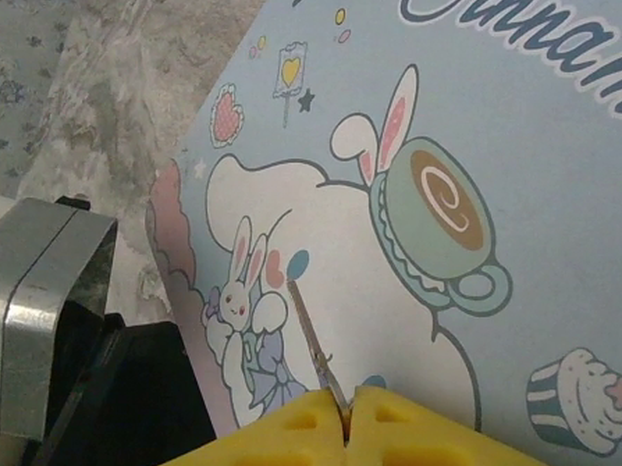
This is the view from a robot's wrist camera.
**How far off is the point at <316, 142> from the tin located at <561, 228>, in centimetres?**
7 centimetres

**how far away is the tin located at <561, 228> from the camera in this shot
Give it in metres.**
0.08 metres

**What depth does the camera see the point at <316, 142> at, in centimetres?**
14 centimetres

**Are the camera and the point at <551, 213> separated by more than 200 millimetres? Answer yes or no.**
no

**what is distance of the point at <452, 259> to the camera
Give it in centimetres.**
10 centimetres

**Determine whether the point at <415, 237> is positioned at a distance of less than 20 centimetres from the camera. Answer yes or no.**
yes

